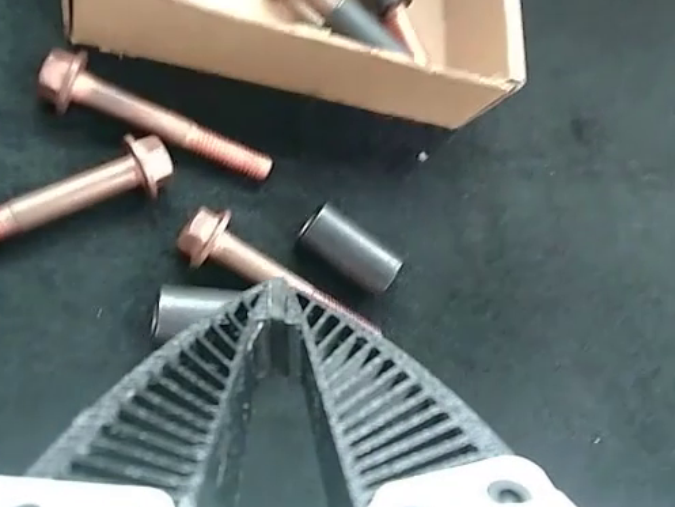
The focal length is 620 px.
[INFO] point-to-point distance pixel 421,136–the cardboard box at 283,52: 2.8 inches.
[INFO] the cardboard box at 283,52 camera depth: 7.4 inches.
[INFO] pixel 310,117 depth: 8.6 inches.
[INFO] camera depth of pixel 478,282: 9.1 inches.
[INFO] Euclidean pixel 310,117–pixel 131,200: 2.7 inches.
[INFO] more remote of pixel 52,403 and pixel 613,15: Pixel 613,15.
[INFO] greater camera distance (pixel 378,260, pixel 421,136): Pixel 421,136.
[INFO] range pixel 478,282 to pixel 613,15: 6.7 inches.
